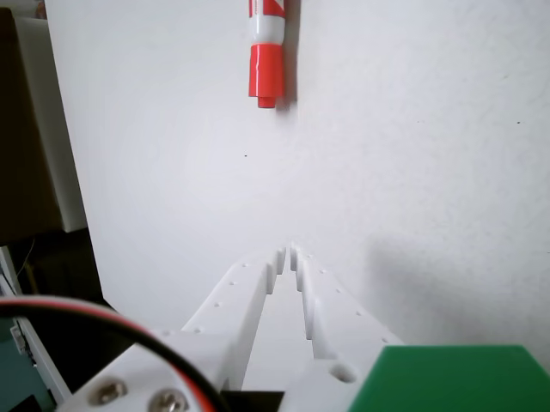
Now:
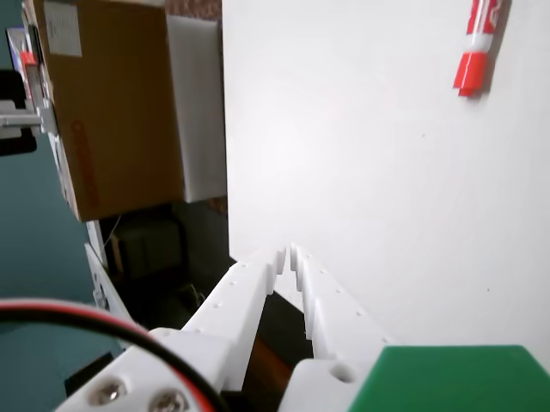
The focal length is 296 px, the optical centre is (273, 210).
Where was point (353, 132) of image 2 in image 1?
[180, 155]
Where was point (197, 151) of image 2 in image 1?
[72, 171]
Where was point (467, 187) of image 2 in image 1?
[295, 231]
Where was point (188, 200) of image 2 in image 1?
[67, 230]
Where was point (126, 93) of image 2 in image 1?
out of view
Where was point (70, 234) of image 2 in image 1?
out of view
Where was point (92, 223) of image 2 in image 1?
[1, 250]
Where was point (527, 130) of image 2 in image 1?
[343, 155]
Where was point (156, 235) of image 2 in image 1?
[80, 259]
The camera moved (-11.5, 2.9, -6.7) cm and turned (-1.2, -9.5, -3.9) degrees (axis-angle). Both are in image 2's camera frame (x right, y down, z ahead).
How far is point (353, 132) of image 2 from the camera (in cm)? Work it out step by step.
In image 1: (180, 155)
Lens distortion: small
Corrected for the turn = (180, 155) rotated by (1.2, 9.5, 3.9) degrees = (235, 146)
Disparity in x = 235 - 353 = -118 px
Pixels from centre = 235 - 273 = -38 px
Depth = (focal length * move right - pixels from centre * move ahead) / disparity = (296 * (-11.5) - (-38) * (-6.7)) / (-118) = (-3404 - 254.6) / (-118) = -3658.6 / (-118) = 31.0 cm
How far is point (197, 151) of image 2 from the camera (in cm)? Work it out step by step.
In image 1: (72, 171)
Lens distortion: small
Corrected for the turn = (72, 171) rotated by (1.2, 9.5, 3.9) degrees = (139, 158)
Disparity in x = 139 - 197 = -58 px
Pixels from centre = 139 - 273 = -134 px
Depth = (focal length * move right - pixels from centre * move ahead) / disparity = (296 * (-11.5) - (-134) * (-6.7)) / (-58) = (-3404 - 897.8) / (-58) = -4301.8 / (-58) = 74.2 cm
